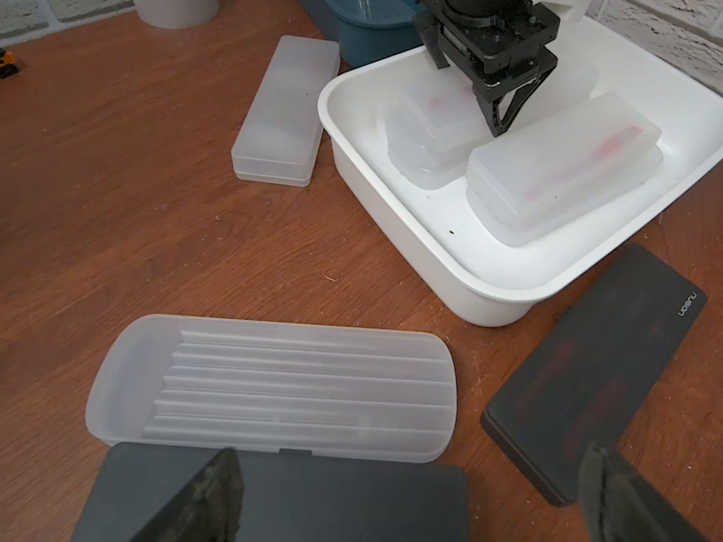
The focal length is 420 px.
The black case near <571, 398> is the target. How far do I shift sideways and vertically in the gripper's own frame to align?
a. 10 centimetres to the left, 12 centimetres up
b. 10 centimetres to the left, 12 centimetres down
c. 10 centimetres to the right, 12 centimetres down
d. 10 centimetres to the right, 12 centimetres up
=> c
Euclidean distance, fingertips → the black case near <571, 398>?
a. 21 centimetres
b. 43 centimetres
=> a
